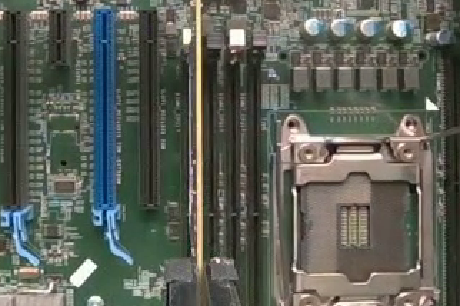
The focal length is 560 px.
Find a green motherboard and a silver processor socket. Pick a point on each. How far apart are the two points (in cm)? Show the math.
Green motherboard: pixel (66, 168), depth ≈ 26.1 cm
Silver processor socket: pixel (350, 216), depth ≈ 26.1 cm
Offset across the image ≈ 13.4 cm
Depth offset = 26.1 − 26.1 = 0.0 cm
Straight-line distance = √(offset across the image² + depth offset²) = √(13.4² + 0.0²) = 13.4 cm
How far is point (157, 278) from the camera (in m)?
0.26
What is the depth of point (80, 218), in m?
0.26
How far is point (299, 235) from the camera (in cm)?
26.0
